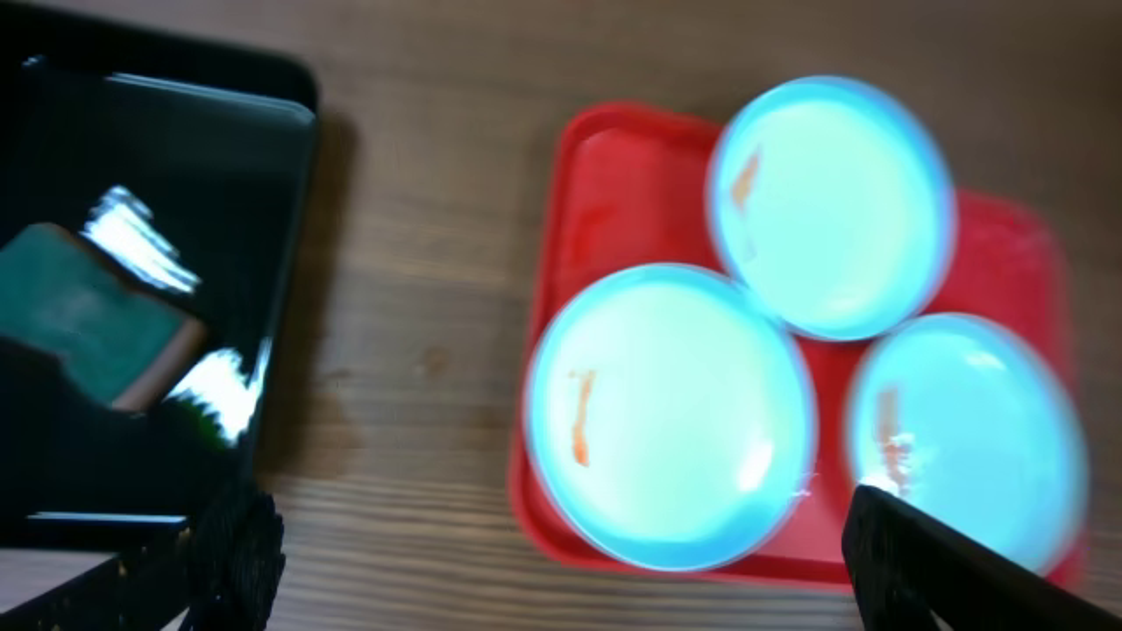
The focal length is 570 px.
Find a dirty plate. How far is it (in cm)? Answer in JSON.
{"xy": [672, 432], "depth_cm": 36.3}
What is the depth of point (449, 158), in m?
0.37
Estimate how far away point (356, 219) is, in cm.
35.1
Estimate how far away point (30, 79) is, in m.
0.33
